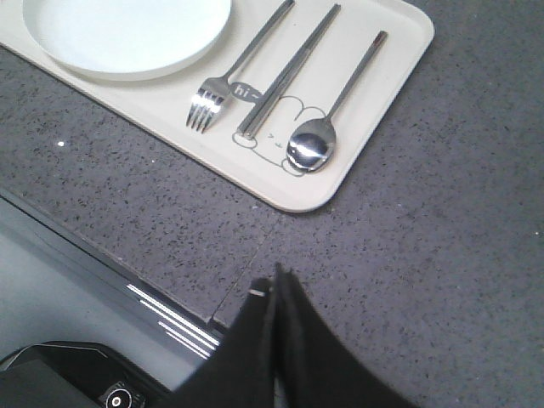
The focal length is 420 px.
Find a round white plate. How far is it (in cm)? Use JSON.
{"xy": [117, 40], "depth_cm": 37.6}
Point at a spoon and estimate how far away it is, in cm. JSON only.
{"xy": [310, 146], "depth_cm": 33.7}
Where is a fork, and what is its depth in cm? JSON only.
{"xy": [206, 102], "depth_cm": 34.4}
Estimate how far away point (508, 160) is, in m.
0.353
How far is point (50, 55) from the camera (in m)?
0.350
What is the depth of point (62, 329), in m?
1.006
